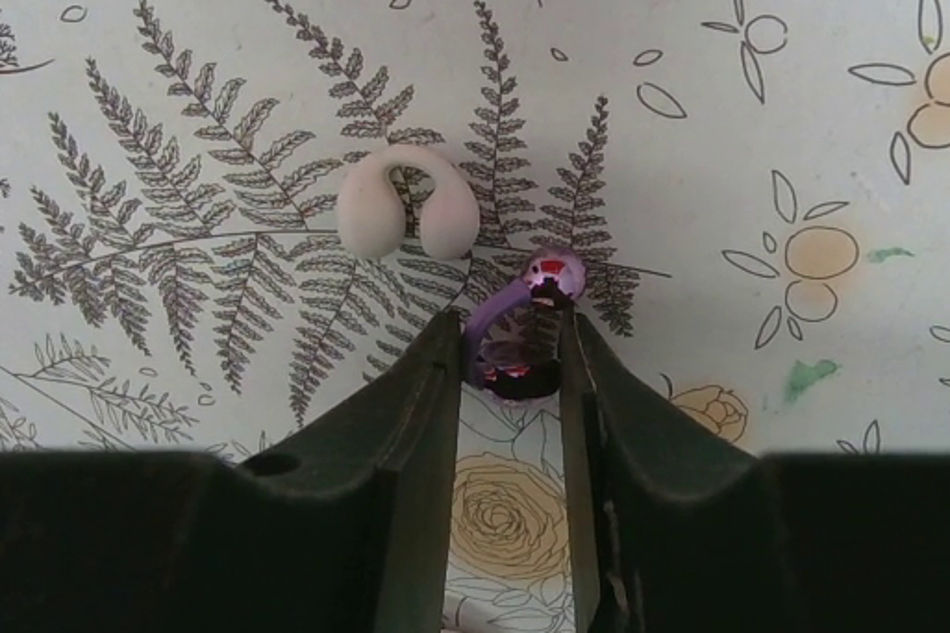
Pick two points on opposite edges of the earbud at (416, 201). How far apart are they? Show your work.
True span ≈ 2.7 cm
Edge pixels: (338, 200), (476, 203)
Apparent span = √((476 − 338)² + (203 − 200)²) = 138 px
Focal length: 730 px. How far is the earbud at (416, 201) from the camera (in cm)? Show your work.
Depth = focal length × true span / apparent span = 730 × 2.7 / 138 = 14.3 cm
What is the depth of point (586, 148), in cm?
13.7
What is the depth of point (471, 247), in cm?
14.8
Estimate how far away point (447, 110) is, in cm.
14.1
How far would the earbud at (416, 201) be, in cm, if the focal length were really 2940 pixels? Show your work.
Depth = focal length × true span / apparent span = 2940 × 2.7 / 138 = 57.5 cm
